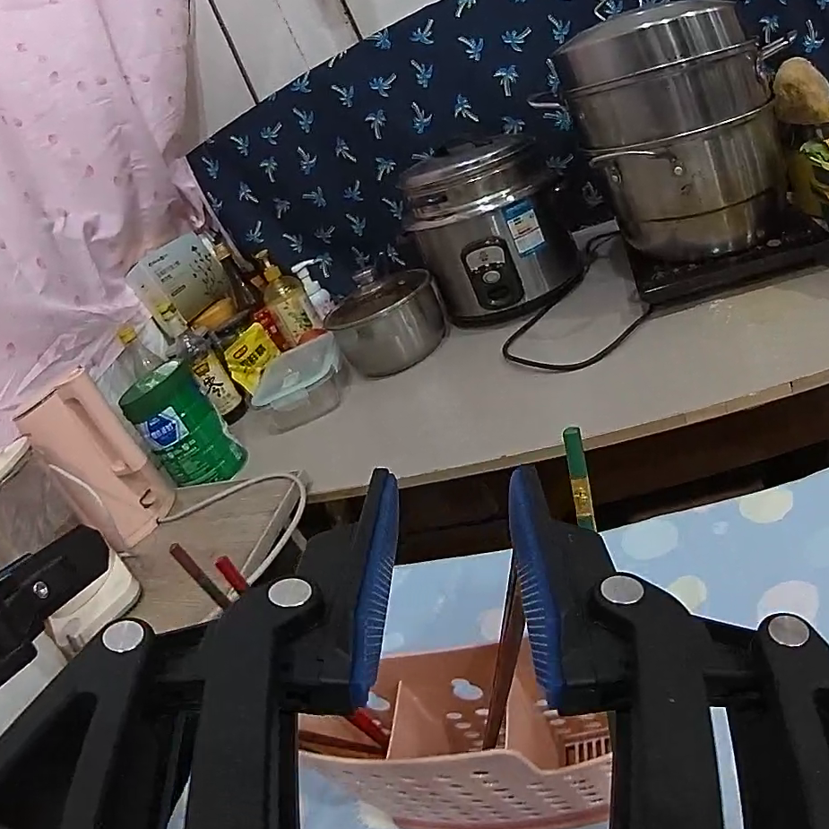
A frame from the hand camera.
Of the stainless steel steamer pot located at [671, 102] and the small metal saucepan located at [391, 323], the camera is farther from the small metal saucepan.
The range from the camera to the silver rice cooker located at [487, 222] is 78.0 centimetres.
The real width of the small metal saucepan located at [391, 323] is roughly 17.4 centimetres.
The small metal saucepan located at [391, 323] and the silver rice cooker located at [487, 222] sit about 20.8 centimetres from each other.
